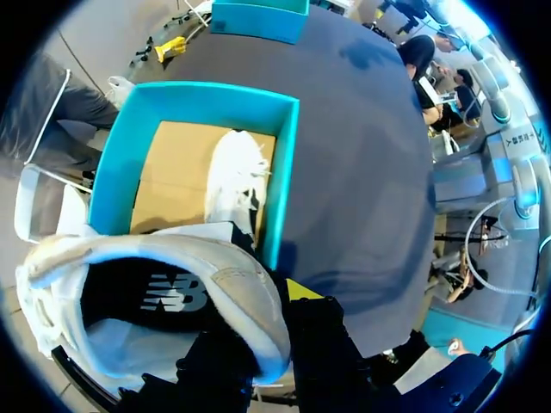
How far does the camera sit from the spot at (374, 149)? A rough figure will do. Roughly 17 in
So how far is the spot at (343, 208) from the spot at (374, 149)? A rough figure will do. Roughly 9 in
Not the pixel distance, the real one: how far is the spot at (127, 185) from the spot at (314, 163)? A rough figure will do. Roughly 16 in
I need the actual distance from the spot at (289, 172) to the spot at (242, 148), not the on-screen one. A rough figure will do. Roughly 4 in
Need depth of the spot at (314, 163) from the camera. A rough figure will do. Roughly 16 in
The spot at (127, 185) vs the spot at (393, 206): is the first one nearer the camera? Yes
